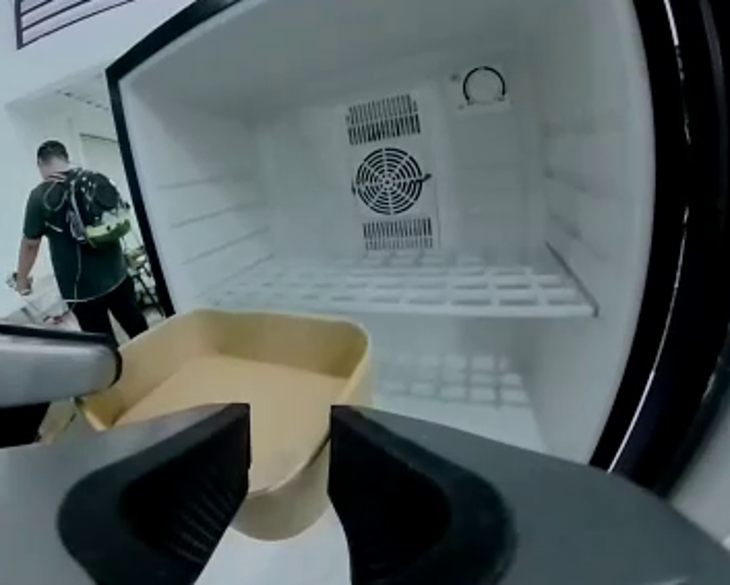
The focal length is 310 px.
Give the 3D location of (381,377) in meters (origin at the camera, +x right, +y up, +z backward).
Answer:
(0.025, -0.117, -0.438)

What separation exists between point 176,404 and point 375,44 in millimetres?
355

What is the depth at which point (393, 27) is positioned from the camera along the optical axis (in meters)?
0.224

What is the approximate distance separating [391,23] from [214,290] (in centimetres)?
32.5

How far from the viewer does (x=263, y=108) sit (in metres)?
0.366

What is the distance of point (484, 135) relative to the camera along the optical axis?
32.4cm

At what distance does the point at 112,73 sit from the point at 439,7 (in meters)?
0.301

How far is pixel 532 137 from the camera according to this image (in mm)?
308

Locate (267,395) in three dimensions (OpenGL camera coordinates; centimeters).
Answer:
(-5.7, -6.5, -18.3)

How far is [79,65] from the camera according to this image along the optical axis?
1458 millimetres

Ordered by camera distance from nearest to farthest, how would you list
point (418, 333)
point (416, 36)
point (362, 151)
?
point (416, 36) → point (362, 151) → point (418, 333)

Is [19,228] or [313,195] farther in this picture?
[19,228]

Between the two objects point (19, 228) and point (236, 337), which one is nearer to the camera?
point (236, 337)

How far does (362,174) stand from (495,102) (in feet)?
0.571

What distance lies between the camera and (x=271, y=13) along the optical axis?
0.161 metres

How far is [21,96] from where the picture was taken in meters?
1.344

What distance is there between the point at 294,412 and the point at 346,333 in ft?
0.175

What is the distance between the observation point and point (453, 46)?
0.279 m

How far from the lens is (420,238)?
0.396 m

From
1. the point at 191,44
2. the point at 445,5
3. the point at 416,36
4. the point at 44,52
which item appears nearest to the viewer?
the point at 191,44

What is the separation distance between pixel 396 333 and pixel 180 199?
1.113ft

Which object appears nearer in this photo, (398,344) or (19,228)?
(398,344)

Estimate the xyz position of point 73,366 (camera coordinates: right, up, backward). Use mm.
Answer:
(-134, -40, -107)
